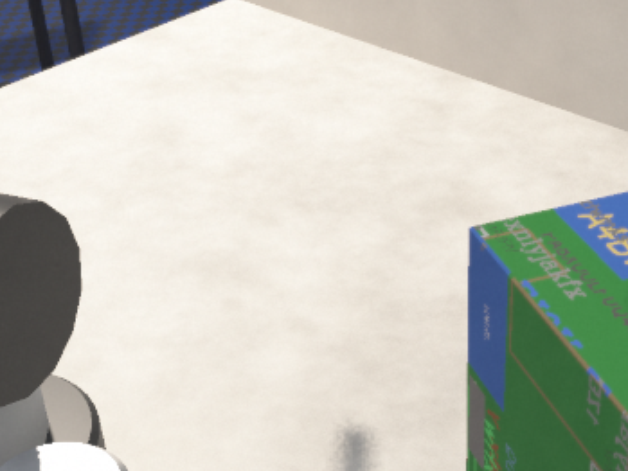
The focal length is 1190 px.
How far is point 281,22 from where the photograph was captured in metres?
1.22

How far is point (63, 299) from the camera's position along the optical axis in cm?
60.4

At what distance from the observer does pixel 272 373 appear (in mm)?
737

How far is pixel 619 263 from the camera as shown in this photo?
301 mm

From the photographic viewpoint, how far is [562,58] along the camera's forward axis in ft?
3.26
